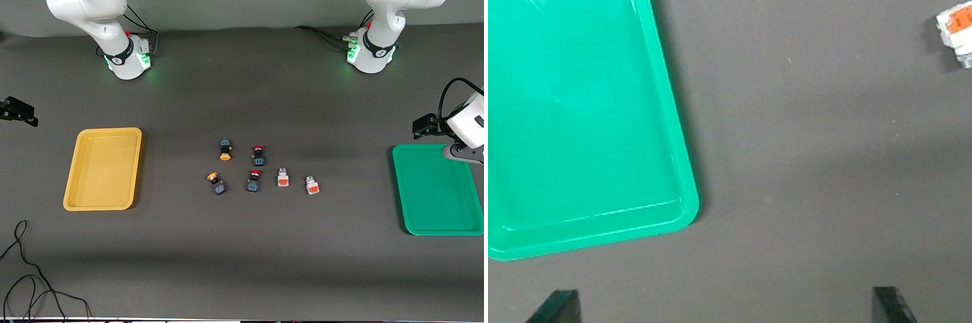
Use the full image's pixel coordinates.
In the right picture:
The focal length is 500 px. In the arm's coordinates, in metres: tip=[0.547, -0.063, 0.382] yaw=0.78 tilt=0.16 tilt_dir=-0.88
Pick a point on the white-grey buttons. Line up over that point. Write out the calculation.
White-grey buttons: at (962, 34)
Where the gripper would land: (755, 102)
Error right in the image ≈ 0.207 m
Error up in the image ≈ 0.071 m
Image right, in the arm's axes = (cos(yaw), sin(yaw)) = (cos(0.78), sin(0.78)) = (0.711, 0.703)
Image up, in the arm's axes = (-sin(yaw), cos(yaw)) = (-0.703, 0.711)
Move = error right * image right + error up * image up = 0.207 * (0.711, 0.703) + 0.071 * (-0.703, 0.711) = (0.097, 0.196) m
Goal = tip + move = (0.547, -0.063) + (0.097, 0.196) = (0.644, 0.133) m
Length of the move = sqrt(0.097^2 + 0.196^2) = 0.219 m
Lined up to begin with (within 0.02 m)? 0.219 >= 0.02, so no
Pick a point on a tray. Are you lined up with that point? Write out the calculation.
Tray: at (537, 89)
Where the gripper would land: (755, 102)
Error right in the image ≈ -0.233 m
Error up in the image ≈ 0.019 m
Image right, in the arm's axes = (cos(yaw), sin(yaw)) = (cos(0.78), sin(0.78)) = (0.711, 0.703)
Image up, in the arm's axes = (-sin(yaw), cos(yaw)) = (-0.703, 0.711)
Move = error right * image right + error up * image up = -0.233 * (0.711, 0.703) + 0.019 * (-0.703, 0.711) = (-0.179, -0.150) m
Goal = tip + move = (0.547, -0.063) + (-0.179, -0.150) = (0.368, -0.213) m
Length of the move = sqrt((-0.179)^2 + (-0.150)^2) = 0.234 m
Lined up (within 0.02 m)? 0.234 >= 0.02, so no
